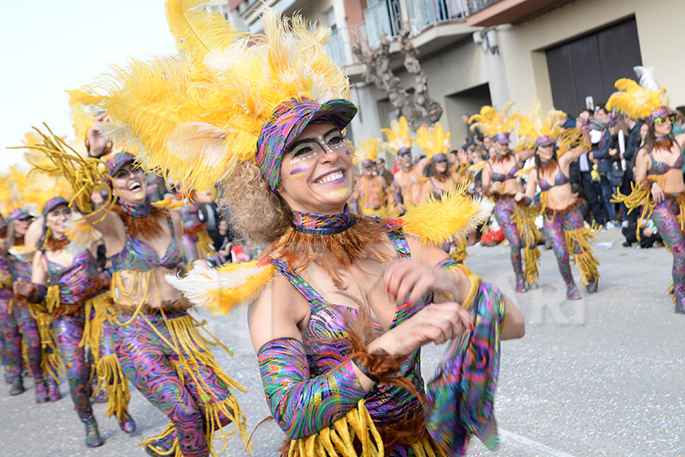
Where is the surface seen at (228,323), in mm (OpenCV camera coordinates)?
(-1403, 1165, 8921)

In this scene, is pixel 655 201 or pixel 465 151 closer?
pixel 655 201

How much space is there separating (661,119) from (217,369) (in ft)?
15.5

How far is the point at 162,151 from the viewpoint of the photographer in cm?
225

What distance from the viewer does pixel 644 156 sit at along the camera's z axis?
21.9 ft

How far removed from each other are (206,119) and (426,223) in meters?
0.73

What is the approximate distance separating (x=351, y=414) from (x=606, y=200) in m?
10.4

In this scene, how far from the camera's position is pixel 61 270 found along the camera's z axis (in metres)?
5.83

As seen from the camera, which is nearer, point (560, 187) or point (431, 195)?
point (431, 195)

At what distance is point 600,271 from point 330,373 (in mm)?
7817

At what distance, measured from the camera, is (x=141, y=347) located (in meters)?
3.88

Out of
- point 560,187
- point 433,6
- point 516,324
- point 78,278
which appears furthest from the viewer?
point 433,6

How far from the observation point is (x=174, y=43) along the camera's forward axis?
7.74ft

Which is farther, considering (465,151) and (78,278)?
(465,151)

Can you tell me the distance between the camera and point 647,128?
266 inches

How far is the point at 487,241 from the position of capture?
42.5 feet

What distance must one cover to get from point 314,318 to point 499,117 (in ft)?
28.1

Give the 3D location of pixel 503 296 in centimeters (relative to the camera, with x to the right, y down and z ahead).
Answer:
(39, 16, 173)

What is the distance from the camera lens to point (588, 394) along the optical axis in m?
4.59

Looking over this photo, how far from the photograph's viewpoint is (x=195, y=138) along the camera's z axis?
2.16 meters

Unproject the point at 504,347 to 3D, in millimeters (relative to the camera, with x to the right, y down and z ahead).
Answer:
(1357, 998, 6081)

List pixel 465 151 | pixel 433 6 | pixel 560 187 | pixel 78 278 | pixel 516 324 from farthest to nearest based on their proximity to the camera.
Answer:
pixel 433 6
pixel 465 151
pixel 560 187
pixel 78 278
pixel 516 324

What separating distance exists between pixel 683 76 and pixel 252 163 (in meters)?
11.2
